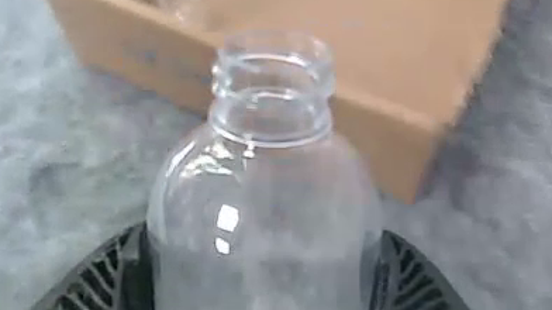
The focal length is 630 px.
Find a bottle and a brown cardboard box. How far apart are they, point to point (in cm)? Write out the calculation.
Bottle: at (264, 220), depth ~ 11.8 cm
Brown cardboard box: at (410, 41), depth ~ 29.7 cm
Offset across the image ~ 9.2 cm
Depth offset = 29.7 - 11.8 = 17.9 cm
Distance = sqrt(offset across the image**2 + depth offset**2) = sqrt(9.2**2 + 17.9**2) = 20.1 cm
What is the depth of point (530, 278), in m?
0.230
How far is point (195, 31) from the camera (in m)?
0.226
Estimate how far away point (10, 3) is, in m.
0.327
